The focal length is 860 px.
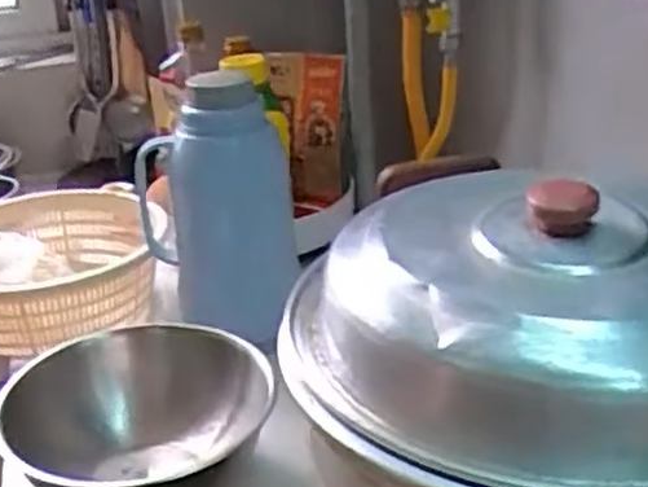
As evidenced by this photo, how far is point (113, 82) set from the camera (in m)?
1.355

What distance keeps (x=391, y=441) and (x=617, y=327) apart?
0.103 m

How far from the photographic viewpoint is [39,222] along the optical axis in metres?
1.097

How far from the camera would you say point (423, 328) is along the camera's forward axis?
37.6 cm

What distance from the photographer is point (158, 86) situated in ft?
3.565

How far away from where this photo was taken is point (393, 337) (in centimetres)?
38.4

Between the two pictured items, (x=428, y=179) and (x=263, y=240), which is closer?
(x=428, y=179)

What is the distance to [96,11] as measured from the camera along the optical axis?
1.321 metres

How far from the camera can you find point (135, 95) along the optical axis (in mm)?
1347

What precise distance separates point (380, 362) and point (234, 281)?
650 millimetres

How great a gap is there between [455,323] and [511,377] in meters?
0.036

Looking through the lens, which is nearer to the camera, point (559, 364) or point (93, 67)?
point (559, 364)

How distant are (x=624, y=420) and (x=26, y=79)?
134.5 centimetres

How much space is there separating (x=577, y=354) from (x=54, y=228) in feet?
2.858

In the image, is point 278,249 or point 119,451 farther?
point 278,249

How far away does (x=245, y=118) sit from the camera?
2.683 feet

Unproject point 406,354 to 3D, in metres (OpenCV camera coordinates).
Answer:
(0.035, 0.047, 0.373)

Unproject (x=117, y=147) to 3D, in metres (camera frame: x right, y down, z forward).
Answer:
(-0.339, -0.158, 1.387)

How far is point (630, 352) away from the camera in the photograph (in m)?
0.345

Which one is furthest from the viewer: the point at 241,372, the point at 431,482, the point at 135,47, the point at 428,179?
the point at 135,47

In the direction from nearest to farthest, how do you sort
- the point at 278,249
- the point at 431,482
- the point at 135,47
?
1. the point at 431,482
2. the point at 278,249
3. the point at 135,47

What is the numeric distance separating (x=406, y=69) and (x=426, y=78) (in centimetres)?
2.8

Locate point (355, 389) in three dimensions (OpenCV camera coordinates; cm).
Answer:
(1.4, 6.7, 40.1)
